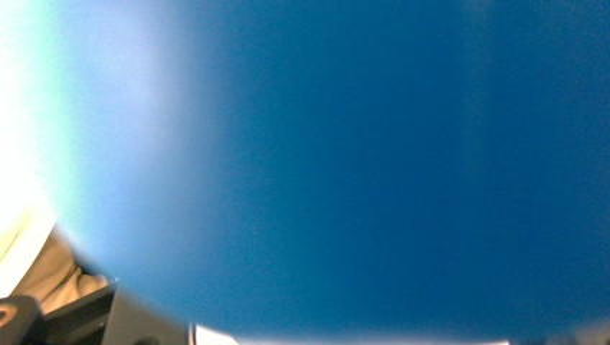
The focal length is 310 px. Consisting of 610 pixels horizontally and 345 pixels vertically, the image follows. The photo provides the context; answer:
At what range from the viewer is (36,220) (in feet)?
0.98

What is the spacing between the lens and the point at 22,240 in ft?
0.93

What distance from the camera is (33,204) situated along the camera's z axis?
30.2 centimetres

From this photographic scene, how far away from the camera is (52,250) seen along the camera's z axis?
1.014 ft

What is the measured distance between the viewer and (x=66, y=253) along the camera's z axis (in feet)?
1.06
